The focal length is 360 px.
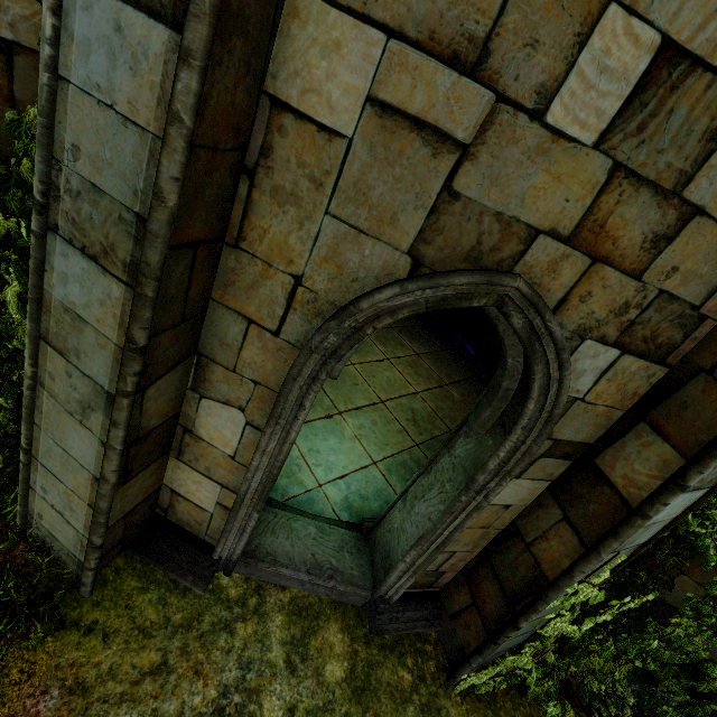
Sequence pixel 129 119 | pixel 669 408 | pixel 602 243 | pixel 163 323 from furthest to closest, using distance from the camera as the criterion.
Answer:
pixel 669 408, pixel 163 323, pixel 602 243, pixel 129 119

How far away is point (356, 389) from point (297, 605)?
394cm

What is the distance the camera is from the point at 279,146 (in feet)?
6.57

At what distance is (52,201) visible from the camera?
197 centimetres

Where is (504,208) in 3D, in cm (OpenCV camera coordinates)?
(78, -80, 191)

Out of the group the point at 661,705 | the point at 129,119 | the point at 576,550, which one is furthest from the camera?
the point at 661,705

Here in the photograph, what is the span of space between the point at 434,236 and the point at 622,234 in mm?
1021

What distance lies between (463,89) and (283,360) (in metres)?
1.87

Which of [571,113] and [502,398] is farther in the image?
[502,398]

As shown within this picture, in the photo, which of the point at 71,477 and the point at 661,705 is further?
the point at 661,705

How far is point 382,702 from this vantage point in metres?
3.68

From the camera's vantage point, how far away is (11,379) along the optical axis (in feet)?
12.3

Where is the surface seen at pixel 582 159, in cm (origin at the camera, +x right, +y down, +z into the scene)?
(110, -98, 177)

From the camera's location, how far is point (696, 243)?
204cm

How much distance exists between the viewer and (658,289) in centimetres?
220

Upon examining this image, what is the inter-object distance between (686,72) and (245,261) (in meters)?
2.40

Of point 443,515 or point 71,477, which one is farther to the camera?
point 443,515

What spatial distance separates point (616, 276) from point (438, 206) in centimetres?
114

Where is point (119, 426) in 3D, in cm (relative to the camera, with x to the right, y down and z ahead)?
(-155, 44, 232)

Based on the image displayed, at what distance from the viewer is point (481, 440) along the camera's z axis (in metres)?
3.14

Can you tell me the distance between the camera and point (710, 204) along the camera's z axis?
1.91 meters

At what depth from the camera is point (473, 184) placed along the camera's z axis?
1.86m

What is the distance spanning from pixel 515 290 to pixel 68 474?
3.50 metres
